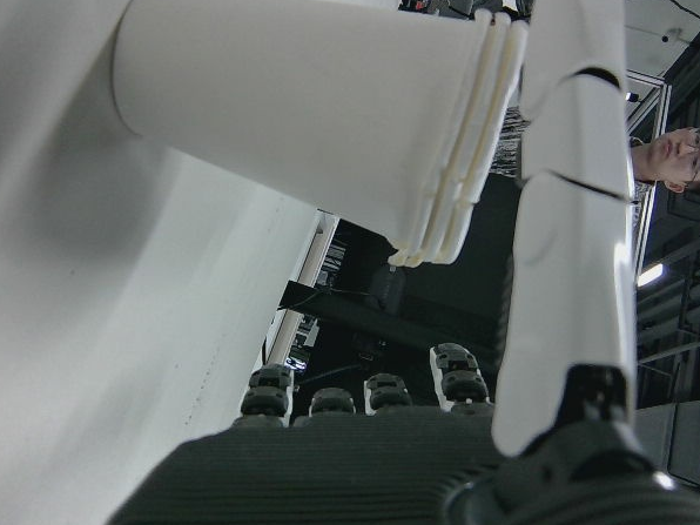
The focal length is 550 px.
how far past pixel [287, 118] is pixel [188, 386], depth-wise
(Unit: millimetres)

approximately 182 millimetres

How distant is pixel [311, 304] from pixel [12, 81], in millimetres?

approximately 500 millimetres

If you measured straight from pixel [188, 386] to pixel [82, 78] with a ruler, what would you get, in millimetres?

approximately 224 millimetres

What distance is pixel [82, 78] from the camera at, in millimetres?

approximately 156 millimetres

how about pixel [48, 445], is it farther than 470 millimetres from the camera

no

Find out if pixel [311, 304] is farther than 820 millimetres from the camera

no

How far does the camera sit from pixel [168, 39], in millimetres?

approximately 159 millimetres

